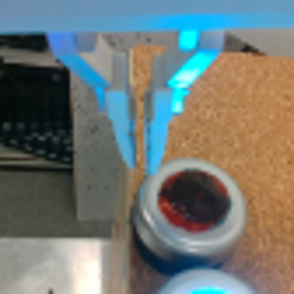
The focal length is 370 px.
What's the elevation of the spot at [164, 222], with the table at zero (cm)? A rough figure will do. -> 4 cm.
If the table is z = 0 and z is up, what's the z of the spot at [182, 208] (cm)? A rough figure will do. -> 4 cm.
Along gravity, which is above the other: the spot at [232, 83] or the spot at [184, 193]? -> The spot at [184, 193].
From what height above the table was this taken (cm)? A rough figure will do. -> 22 cm.
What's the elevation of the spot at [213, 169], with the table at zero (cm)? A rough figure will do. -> 4 cm.
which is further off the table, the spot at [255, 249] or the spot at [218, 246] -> The spot at [218, 246].
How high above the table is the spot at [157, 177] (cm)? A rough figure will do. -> 4 cm.
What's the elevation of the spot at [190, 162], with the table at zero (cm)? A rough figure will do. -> 4 cm.
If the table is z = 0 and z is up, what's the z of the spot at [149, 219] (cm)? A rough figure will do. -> 3 cm.
